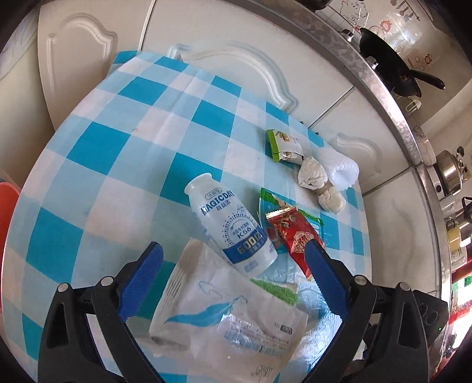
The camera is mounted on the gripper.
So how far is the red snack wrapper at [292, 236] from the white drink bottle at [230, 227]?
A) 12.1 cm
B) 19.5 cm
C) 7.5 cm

C) 7.5 cm

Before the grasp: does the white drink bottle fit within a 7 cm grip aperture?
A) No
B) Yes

B) Yes

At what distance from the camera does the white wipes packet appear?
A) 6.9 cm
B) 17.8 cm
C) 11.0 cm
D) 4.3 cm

C) 11.0 cm

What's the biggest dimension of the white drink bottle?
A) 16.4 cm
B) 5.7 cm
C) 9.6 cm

C) 9.6 cm

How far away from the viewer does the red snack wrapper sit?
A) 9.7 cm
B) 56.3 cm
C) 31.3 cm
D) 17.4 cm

D) 17.4 cm

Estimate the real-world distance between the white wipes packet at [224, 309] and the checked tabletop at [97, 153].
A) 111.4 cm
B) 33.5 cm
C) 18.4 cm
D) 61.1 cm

C) 18.4 cm

